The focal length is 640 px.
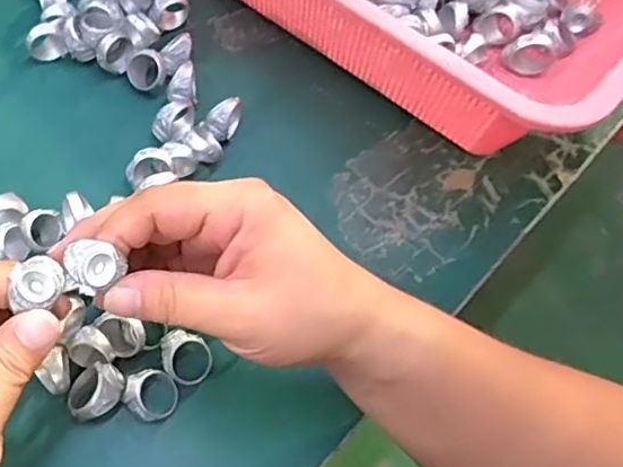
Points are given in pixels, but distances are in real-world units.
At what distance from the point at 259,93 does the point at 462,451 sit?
246mm

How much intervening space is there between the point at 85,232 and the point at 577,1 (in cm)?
40.6

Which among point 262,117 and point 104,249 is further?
point 262,117

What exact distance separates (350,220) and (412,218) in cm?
3.9

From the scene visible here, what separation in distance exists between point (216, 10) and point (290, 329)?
294 millimetres

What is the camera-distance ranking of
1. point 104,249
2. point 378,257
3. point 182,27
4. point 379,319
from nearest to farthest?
point 104,249
point 379,319
point 378,257
point 182,27

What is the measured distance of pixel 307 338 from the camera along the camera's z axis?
24.9 centimetres

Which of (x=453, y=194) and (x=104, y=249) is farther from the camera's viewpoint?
(x=453, y=194)

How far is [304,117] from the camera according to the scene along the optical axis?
0.431 metres

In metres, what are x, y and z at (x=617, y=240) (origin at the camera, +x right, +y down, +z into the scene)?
(0.549, 0.016, 1.402)

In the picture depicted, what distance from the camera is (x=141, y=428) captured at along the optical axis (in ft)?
1.051

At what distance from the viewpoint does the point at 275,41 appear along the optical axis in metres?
0.458

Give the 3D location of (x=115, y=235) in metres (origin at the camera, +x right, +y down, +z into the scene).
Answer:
(-0.076, 0.000, 0.238)

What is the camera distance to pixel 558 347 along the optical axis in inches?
53.41

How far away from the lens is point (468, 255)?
0.413 meters

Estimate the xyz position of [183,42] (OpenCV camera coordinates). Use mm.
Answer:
(-85, -124, 409)

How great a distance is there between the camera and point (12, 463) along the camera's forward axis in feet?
0.961

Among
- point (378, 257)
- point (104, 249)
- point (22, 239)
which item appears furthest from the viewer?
point (378, 257)

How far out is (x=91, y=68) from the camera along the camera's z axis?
1.350 ft

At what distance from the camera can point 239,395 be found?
33.8 centimetres

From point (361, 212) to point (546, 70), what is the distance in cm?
17.2

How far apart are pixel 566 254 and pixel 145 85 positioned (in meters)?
1.126

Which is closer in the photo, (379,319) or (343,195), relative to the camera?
(379,319)
